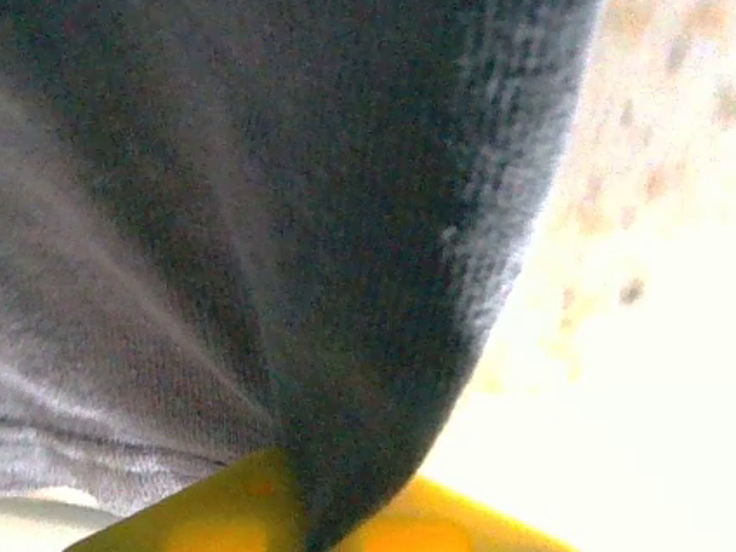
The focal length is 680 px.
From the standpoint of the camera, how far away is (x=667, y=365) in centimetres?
8.9

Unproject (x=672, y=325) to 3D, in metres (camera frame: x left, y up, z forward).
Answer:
(-0.036, -0.006, 0.084)

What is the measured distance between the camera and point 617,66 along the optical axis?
0.06 meters

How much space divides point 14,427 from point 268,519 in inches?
2.99

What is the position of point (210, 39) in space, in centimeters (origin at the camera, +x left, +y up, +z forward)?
(1.6, 2.4, 6.6)

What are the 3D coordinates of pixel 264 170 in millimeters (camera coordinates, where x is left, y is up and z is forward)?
(11, 11, 72)

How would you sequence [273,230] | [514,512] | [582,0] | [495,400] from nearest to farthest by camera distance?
1. [582,0]
2. [273,230]
3. [495,400]
4. [514,512]

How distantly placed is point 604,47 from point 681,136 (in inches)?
0.49

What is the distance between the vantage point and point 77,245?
0.298 ft

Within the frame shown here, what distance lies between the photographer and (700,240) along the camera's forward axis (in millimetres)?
75

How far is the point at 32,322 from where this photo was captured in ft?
0.34

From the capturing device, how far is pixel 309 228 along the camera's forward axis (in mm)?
74

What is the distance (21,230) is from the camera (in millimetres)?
91

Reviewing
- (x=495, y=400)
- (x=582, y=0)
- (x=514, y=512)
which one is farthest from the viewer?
(x=514, y=512)

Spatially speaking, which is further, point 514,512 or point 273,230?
point 514,512

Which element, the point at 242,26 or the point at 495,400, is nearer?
the point at 242,26

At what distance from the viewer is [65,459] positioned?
0.12 metres

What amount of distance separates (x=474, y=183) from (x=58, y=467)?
0.10 meters

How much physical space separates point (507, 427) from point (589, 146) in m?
0.05

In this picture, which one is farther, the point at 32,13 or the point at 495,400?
the point at 495,400

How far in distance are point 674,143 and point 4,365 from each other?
103 mm

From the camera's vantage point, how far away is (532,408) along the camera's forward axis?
9.9cm
